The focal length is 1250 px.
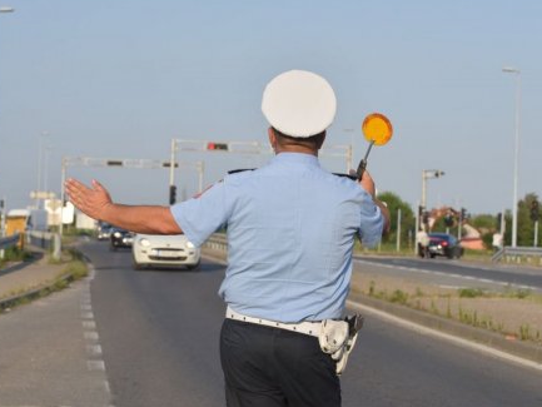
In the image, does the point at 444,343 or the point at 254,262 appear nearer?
the point at 254,262

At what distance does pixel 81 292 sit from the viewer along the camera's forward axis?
2573cm

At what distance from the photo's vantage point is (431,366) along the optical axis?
12992 mm

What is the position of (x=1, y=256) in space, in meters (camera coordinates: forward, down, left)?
(38.13, 1.62, 8.28)

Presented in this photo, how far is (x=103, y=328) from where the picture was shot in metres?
16.9

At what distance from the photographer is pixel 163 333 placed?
16.5m

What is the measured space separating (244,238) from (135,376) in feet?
25.1

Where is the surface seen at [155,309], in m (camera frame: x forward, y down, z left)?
(21.00, 1.80, 1.94)

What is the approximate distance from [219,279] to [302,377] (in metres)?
28.6

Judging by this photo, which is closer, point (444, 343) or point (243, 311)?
point (243, 311)

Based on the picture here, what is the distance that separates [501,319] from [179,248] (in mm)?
19200

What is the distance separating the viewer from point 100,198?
4481 mm

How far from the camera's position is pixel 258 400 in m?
4.09

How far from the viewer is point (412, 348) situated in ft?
49.0

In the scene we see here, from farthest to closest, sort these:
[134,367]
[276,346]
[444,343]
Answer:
[444,343]
[134,367]
[276,346]

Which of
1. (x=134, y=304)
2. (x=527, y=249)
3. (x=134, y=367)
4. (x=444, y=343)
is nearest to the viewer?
(x=134, y=367)

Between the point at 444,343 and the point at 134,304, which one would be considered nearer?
the point at 444,343

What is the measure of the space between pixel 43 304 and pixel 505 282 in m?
15.4

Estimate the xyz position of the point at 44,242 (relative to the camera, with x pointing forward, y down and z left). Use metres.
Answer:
(62.62, 1.96, 11.43)

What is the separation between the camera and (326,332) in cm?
412

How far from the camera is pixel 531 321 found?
17.6 m

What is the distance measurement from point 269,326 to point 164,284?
25.5m

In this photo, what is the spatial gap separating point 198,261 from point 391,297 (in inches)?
600
